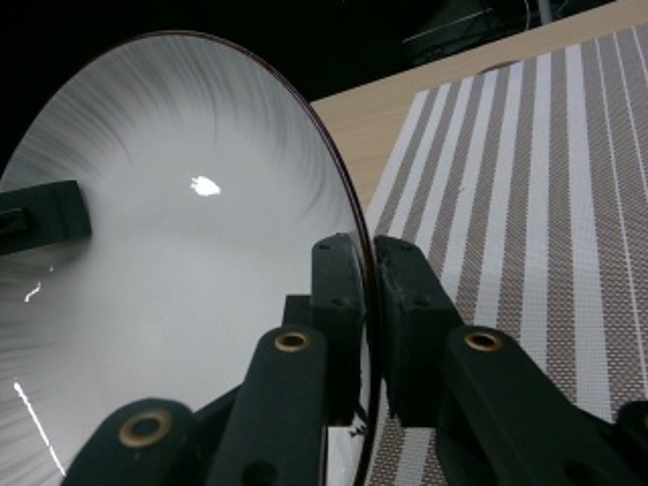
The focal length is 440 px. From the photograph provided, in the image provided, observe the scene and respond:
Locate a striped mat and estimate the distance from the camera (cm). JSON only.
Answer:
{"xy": [604, 233], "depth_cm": 22.6}

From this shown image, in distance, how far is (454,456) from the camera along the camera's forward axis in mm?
69

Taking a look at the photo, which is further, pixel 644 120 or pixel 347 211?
pixel 644 120

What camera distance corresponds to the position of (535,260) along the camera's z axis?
0.234 m

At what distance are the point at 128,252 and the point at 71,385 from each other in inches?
2.30

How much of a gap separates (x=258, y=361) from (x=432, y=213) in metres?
0.256

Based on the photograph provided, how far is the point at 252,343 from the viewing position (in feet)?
0.469

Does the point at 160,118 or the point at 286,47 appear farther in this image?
the point at 286,47

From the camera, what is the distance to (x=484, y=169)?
0.312 meters

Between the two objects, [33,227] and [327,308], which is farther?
[33,227]

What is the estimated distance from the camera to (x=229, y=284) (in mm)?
154

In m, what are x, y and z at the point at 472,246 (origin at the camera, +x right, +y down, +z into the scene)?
(0.089, 0.002, 0.263)

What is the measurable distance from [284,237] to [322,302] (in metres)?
0.064

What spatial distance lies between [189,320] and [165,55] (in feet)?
0.301

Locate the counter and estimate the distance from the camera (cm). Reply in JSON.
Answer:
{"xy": [381, 112], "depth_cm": 46.9}

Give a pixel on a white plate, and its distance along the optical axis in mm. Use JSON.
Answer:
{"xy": [169, 282], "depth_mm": 169}

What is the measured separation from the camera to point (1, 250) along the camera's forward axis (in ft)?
0.558

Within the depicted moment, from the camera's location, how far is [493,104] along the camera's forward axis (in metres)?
0.374

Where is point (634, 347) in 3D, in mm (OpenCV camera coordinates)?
(128, 43, 180)

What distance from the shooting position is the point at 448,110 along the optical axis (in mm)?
401
